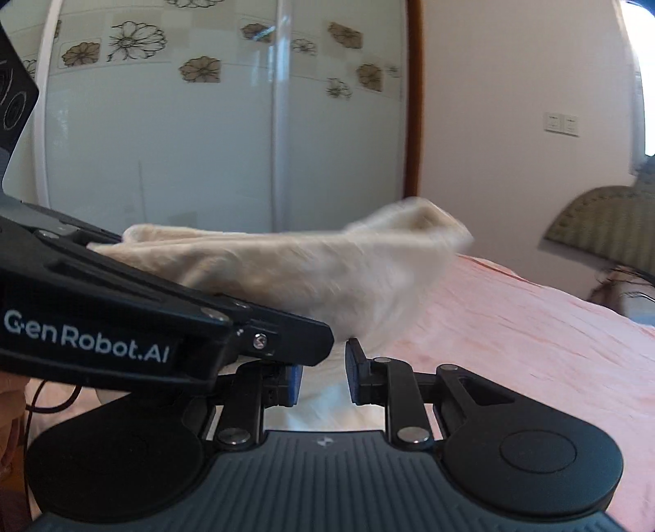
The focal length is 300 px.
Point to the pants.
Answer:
[327, 262]

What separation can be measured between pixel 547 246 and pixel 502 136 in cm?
53.7

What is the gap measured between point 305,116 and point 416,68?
0.80 metres

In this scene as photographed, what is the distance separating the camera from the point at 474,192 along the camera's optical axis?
1314mm

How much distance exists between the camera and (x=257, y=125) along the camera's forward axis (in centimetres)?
90.5

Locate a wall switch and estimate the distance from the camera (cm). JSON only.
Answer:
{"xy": [561, 122], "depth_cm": 89.2}

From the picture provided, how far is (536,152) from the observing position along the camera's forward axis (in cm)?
102.6

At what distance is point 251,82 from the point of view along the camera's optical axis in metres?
0.83

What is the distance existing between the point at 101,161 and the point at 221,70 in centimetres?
44.7

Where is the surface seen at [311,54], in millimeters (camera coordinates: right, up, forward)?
(-54, 833, 942)

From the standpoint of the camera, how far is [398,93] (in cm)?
132.7

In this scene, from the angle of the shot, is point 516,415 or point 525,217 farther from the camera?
point 525,217

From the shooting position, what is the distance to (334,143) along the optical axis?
1161mm

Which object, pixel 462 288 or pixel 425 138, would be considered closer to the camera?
pixel 462 288

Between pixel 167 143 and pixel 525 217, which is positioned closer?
pixel 167 143

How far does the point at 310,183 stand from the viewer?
1.14 m

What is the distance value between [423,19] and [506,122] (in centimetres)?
76.8

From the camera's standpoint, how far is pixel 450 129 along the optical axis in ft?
4.29

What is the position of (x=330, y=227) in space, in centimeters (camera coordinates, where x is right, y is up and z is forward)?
(2.1, 20.0, 128.9)
